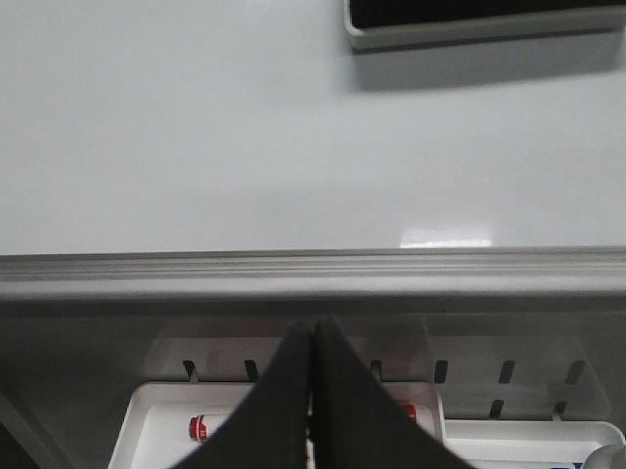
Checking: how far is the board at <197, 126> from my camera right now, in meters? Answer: 0.21 meters or so.
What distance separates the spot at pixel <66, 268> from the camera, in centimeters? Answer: The spot at pixel <66, 268> sits about 21 centimeters away.
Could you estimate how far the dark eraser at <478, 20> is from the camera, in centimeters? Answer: 19 centimeters from the camera.
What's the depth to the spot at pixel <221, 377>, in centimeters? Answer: Its depth is about 31 centimeters.
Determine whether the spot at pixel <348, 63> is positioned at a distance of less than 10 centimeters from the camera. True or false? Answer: false
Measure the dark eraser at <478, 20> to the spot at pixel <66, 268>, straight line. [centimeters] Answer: Just about 20 centimeters.
